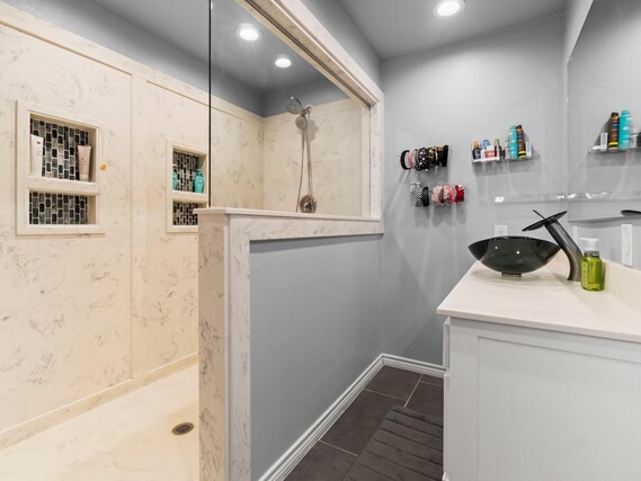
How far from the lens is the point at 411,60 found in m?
2.40

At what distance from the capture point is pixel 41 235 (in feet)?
5.84

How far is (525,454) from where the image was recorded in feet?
2.67

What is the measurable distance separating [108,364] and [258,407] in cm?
147

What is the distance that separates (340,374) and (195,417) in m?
0.96

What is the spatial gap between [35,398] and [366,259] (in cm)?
220

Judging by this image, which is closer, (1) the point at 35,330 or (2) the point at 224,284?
(2) the point at 224,284

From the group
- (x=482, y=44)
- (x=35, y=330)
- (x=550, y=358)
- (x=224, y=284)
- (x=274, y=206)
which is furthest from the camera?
(x=482, y=44)

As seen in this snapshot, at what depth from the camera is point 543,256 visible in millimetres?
1301

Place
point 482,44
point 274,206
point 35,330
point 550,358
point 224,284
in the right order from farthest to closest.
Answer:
point 482,44 > point 35,330 > point 274,206 > point 224,284 > point 550,358

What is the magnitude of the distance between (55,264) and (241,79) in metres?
1.61

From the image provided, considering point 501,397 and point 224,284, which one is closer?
point 501,397

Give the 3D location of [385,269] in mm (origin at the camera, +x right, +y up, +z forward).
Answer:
(560, -251, 2528)

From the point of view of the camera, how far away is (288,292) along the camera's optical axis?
140 cm

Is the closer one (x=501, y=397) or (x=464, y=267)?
(x=501, y=397)

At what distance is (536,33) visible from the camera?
200 centimetres

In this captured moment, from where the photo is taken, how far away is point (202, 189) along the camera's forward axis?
2607 millimetres

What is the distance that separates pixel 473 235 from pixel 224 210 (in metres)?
1.88

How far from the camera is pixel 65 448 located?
5.24 ft

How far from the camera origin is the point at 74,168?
1.98 meters

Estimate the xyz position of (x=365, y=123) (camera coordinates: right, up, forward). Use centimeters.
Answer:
(37, 95, 241)

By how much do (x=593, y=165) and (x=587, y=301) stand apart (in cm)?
76

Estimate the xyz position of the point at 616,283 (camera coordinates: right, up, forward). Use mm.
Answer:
(1046, -151, 1035)
